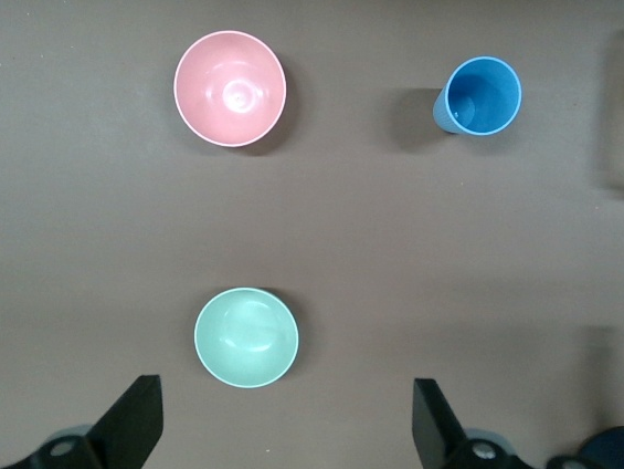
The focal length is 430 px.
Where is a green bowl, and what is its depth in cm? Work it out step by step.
Position in the image: (246, 340)
Edges: (194, 337), (297, 337)
Size in pixels = 297 − 194 = 103 px
Physical size ≈ 13.4 cm
Depth = focal length × physical size ÷ size in pixels = 430 × 13.4 ÷ 103 = 55.9 cm
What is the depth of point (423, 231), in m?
0.58
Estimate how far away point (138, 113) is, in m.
0.57
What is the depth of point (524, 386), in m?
0.61
